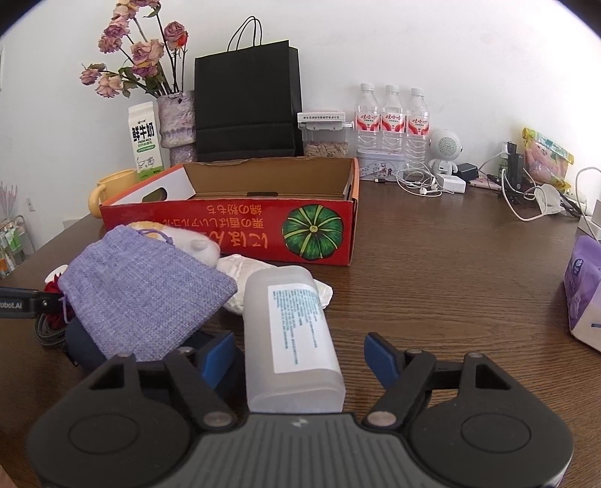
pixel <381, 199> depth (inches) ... 18.1
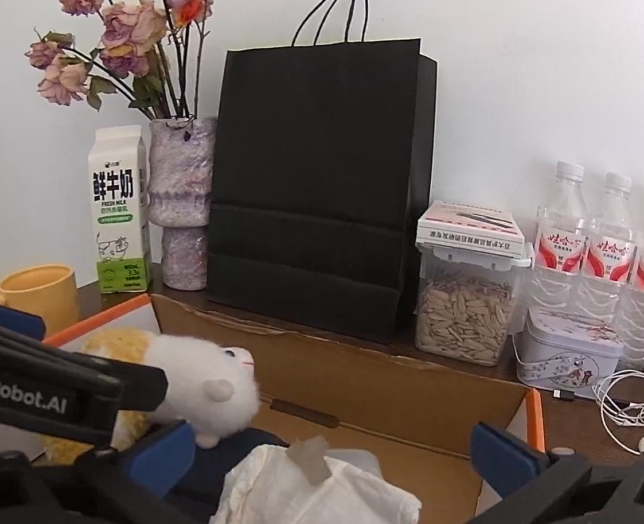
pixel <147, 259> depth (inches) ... 23.2
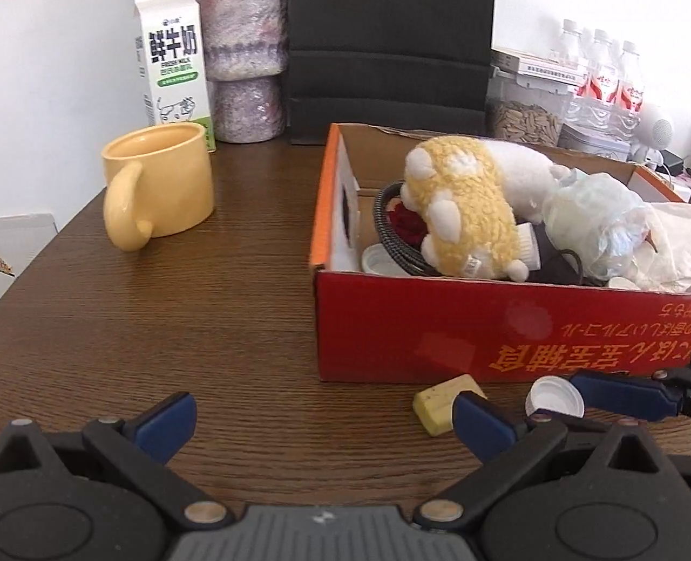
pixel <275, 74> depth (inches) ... 18.3
